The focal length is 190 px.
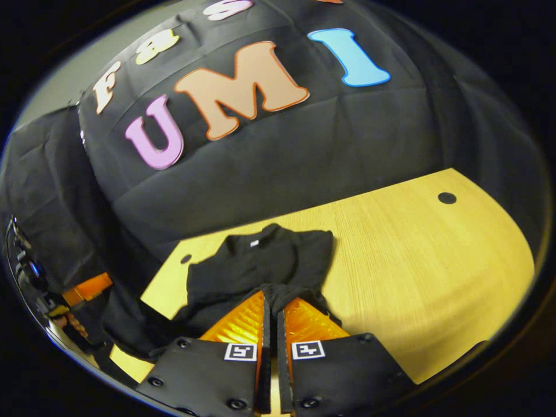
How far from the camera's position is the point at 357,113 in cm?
47.0

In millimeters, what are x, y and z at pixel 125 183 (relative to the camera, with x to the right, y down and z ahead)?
(-718, -161, 689)

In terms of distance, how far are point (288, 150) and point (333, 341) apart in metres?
0.565

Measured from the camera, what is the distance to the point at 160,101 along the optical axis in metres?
0.481

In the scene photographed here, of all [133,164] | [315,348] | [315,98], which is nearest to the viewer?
[315,348]

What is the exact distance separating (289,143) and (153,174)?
1.807ft

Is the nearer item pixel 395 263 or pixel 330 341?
pixel 330 341

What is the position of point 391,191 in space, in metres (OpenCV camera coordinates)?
(0.346, -0.066, 0.511)

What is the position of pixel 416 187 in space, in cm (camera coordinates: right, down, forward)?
(42.2, -8.3, 46.9)

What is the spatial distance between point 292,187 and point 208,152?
1.024ft

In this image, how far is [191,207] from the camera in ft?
2.335

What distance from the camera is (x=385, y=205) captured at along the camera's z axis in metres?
0.465

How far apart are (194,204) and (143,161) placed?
0.313m

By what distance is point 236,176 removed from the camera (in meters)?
0.622

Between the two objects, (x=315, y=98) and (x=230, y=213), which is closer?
(x=315, y=98)

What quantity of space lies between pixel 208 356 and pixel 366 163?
63.3 centimetres

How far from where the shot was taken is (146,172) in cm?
64.8

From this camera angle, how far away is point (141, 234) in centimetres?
86.0

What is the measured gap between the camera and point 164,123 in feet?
1.737

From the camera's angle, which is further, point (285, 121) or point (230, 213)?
point (230, 213)

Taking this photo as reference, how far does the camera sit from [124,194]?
724mm

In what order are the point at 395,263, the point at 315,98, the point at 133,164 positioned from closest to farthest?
1. the point at 395,263
2. the point at 315,98
3. the point at 133,164

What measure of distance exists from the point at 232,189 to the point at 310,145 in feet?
1.023
